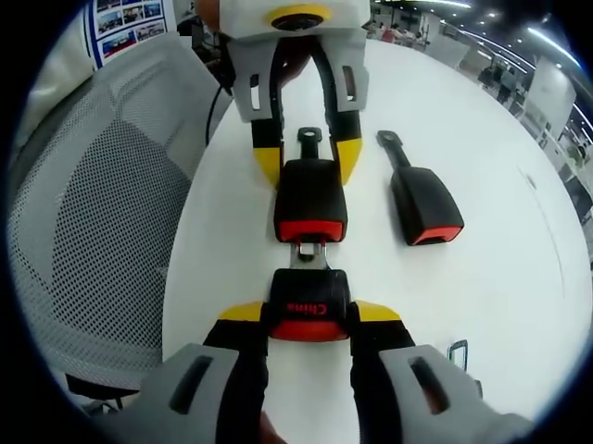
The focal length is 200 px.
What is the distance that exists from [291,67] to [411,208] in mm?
153

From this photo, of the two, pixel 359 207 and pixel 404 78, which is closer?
pixel 359 207

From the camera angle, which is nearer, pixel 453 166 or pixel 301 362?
pixel 301 362

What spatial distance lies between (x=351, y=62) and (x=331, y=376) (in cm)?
21.3

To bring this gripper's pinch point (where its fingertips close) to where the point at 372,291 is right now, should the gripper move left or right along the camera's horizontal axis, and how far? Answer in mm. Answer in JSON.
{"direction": "right", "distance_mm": 48}

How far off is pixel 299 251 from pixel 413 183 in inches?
4.52

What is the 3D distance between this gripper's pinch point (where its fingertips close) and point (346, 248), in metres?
0.059

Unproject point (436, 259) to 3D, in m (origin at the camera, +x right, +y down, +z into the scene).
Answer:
(0.121, 0.033, 0.144)

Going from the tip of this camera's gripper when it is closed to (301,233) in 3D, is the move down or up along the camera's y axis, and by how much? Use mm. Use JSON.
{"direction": "up", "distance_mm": 54}

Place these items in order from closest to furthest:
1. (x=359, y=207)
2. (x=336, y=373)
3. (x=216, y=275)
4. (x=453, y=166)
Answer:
(x=336, y=373)
(x=216, y=275)
(x=359, y=207)
(x=453, y=166)

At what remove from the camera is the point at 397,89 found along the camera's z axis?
0.309 m

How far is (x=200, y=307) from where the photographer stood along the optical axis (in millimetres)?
127

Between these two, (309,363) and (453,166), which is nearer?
(309,363)

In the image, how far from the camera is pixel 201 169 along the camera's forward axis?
0.205 meters

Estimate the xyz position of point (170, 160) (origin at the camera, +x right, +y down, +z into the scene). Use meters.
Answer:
(-0.174, -0.082, 0.209)

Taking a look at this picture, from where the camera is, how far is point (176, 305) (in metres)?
0.126

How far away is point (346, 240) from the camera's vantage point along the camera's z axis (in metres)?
0.156

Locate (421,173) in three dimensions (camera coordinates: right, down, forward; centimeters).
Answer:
(11.2, -4.6, 15.6)

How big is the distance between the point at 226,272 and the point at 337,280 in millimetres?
85

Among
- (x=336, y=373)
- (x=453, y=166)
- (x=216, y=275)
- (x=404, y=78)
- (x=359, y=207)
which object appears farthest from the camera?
(x=404, y=78)

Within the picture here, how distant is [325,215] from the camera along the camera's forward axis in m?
0.131

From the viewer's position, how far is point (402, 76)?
1.195ft

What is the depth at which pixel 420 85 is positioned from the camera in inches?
13.21

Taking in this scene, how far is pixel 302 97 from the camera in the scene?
0.283 metres

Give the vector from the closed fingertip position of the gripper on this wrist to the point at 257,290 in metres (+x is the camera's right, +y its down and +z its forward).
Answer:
(-0.037, -0.011, 0.010)

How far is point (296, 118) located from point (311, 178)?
148 millimetres

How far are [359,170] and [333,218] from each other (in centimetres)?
9.4
